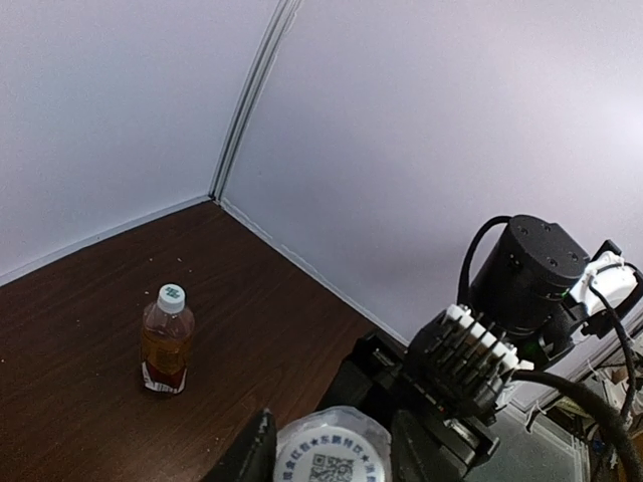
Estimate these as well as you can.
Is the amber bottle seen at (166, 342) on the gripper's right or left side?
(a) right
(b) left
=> b
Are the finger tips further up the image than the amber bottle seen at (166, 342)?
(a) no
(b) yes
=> a
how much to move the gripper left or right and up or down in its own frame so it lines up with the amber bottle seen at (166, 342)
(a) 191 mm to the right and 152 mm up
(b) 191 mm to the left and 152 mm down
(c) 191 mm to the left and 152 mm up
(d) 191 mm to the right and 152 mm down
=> b
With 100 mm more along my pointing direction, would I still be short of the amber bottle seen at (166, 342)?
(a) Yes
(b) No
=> a
